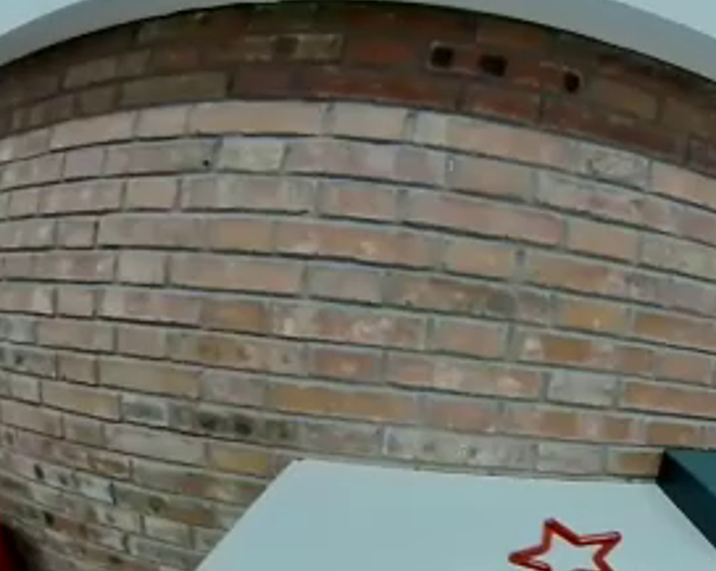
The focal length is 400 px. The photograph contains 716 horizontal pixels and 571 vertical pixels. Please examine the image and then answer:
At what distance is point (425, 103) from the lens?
1.956ft

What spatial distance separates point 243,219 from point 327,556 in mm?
487

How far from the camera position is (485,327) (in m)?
0.563

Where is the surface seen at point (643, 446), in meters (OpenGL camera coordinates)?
(0.444, -0.249, -0.486)

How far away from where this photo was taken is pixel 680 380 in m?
0.474

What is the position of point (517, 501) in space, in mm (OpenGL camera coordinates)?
(205, -302, -473)

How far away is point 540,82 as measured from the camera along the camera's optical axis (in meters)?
0.552

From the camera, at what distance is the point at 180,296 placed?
0.695 m

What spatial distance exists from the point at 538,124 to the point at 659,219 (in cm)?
23.4

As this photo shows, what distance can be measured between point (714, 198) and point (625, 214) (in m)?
0.166

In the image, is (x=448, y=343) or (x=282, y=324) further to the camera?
(x=282, y=324)

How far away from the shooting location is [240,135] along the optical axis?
671 millimetres

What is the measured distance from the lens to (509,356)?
0.552 metres

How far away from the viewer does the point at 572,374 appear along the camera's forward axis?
525 mm

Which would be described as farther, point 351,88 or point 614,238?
point 351,88

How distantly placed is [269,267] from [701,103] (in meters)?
0.722

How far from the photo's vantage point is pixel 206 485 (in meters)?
0.687

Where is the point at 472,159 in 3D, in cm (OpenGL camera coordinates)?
(15.2, 18.7, -57.5)

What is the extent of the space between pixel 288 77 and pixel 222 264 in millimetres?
295

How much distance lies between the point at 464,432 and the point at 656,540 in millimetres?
327
